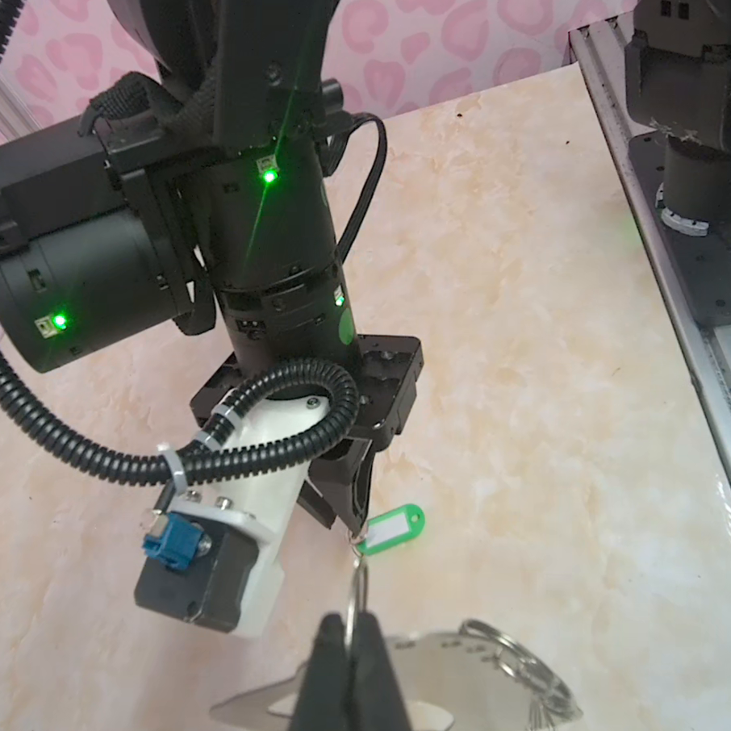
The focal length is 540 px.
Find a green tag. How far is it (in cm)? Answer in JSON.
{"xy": [394, 527], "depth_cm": 35.0}
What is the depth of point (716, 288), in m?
0.364
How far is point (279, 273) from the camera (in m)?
0.210
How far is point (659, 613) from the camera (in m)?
0.278
